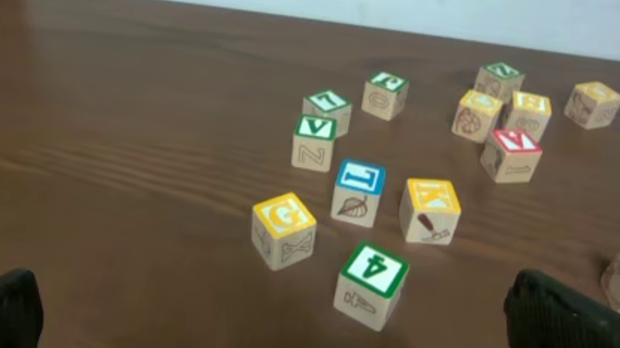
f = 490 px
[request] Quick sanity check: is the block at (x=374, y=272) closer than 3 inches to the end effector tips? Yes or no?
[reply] No
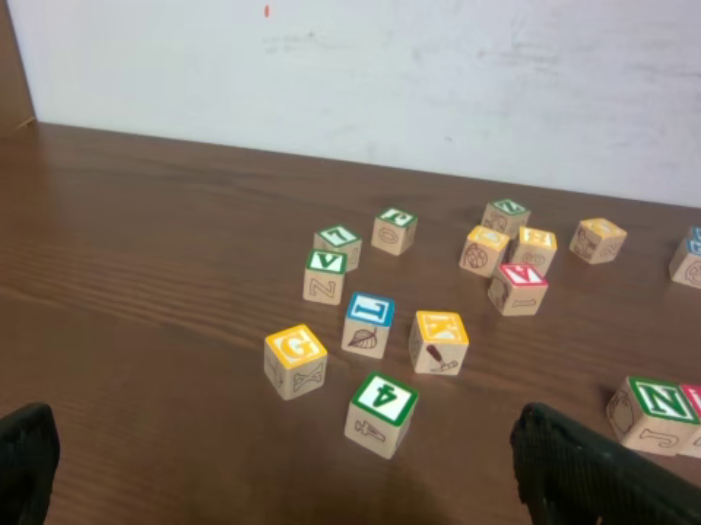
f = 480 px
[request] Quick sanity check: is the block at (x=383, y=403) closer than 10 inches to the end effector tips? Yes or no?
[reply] Yes
